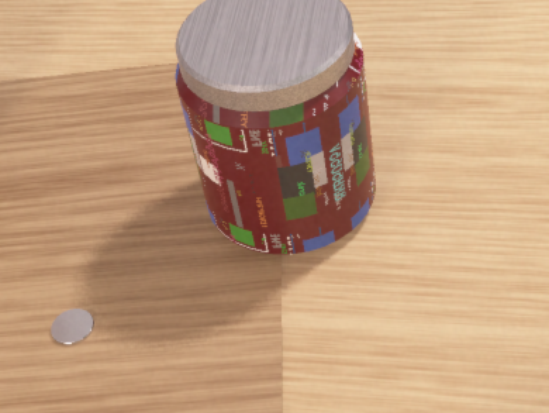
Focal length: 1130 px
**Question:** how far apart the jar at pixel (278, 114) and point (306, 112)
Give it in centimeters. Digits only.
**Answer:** 1.3

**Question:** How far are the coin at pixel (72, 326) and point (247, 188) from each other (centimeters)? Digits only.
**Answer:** 11.1

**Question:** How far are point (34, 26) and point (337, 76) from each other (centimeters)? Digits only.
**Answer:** 30.2

